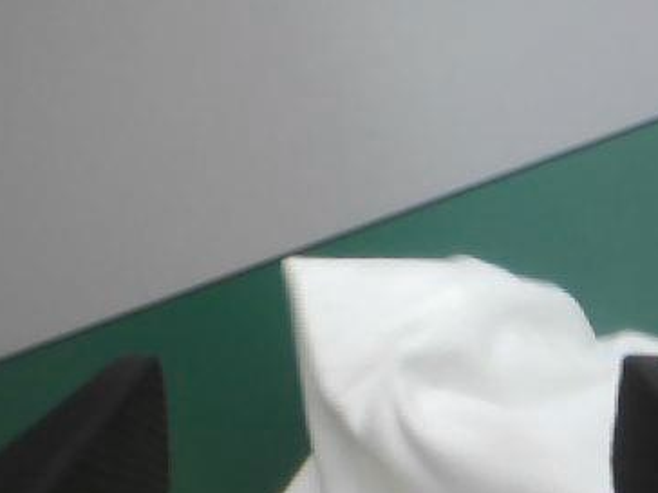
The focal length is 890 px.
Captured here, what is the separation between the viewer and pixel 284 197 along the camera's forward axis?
387 millimetres

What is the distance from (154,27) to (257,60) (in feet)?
0.22

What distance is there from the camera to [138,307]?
384mm

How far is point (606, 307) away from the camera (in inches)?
12.60

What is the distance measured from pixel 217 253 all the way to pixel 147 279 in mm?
32

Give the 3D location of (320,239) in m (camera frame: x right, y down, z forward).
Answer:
(-0.003, -0.003, 0.372)

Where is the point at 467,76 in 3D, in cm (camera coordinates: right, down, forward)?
(6.1, -7.6, 39.1)

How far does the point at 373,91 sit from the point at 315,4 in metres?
0.07

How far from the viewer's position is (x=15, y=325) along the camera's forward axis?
39.5 cm

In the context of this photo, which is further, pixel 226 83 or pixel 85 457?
pixel 226 83

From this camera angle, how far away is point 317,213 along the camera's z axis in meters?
0.38

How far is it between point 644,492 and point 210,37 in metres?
0.38

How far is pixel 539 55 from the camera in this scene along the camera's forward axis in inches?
15.18

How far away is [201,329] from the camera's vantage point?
14.56 inches

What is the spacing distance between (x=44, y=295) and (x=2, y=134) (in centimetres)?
10.1

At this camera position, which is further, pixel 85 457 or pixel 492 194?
pixel 492 194

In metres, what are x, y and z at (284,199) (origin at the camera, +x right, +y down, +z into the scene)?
(-0.019, -0.020, 0.387)

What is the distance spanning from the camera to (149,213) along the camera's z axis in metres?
0.40

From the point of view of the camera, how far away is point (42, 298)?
398 millimetres

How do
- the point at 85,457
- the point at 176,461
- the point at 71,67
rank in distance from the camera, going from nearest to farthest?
the point at 85,457
the point at 176,461
the point at 71,67

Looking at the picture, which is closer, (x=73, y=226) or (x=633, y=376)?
(x=633, y=376)

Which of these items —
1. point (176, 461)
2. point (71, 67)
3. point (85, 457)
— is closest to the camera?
point (85, 457)

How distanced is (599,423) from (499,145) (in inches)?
5.82
